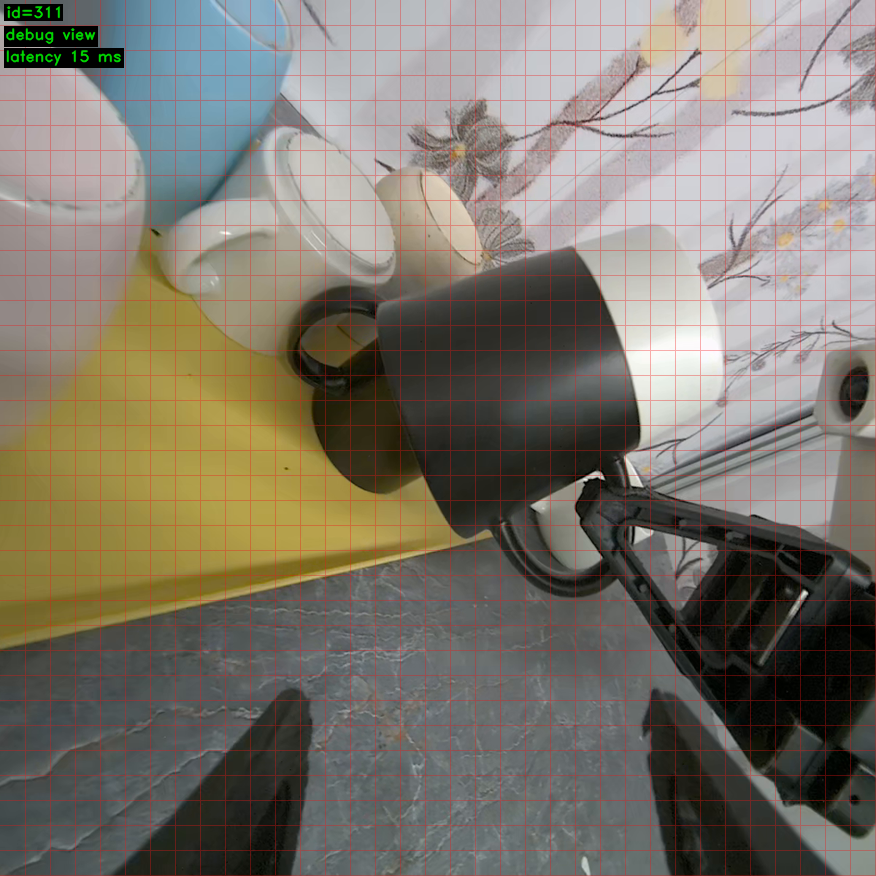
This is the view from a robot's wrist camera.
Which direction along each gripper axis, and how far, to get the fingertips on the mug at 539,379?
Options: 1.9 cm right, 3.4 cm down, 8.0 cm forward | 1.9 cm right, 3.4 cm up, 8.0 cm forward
1.9 cm right, 3.4 cm up, 8.0 cm forward
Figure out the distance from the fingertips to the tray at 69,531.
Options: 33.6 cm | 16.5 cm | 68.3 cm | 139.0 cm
16.5 cm
